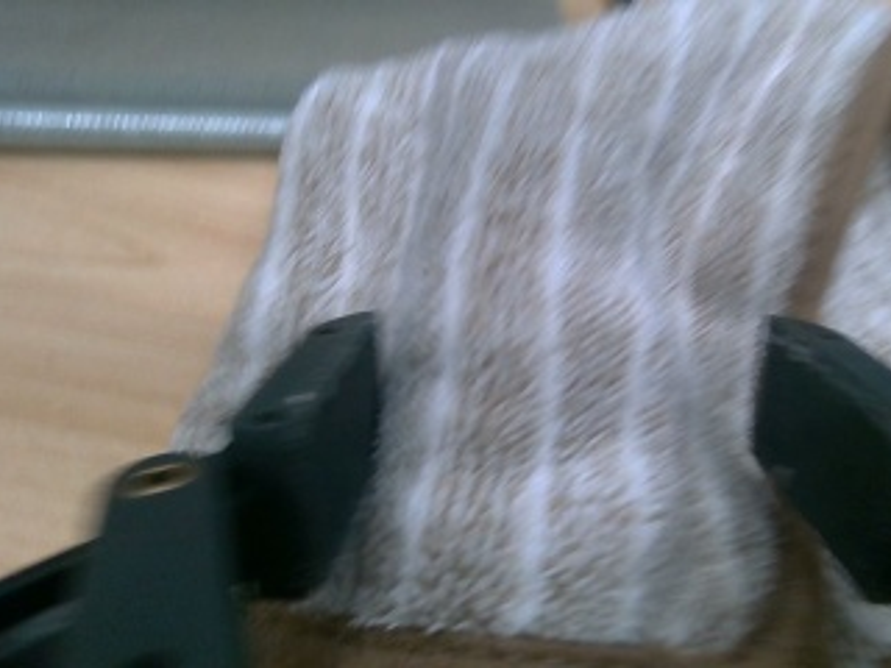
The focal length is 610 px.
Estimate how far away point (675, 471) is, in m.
0.09
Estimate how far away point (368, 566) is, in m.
0.08
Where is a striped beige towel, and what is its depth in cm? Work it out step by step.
Location: (580, 193)
Endpoints: (444, 45), (748, 631)
Span in the image = √((748 - 444)² + (631 - 45)²) = 660 px
True span ≈ 10.9 cm
Depth = focal length × true span / span in the image = 610 × 10.9 / 660 = 10.1 cm
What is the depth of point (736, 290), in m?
0.10
